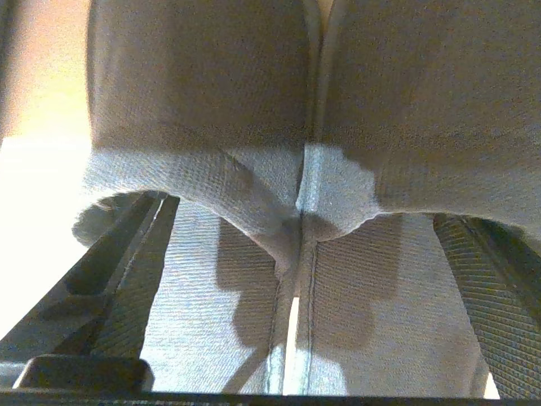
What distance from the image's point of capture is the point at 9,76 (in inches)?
7.30

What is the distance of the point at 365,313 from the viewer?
0.153 metres

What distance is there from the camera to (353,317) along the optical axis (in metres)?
0.154

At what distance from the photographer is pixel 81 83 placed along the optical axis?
18.4cm

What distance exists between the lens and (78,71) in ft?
0.604

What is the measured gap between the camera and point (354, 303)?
15.3 cm

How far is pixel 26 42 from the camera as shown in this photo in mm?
184
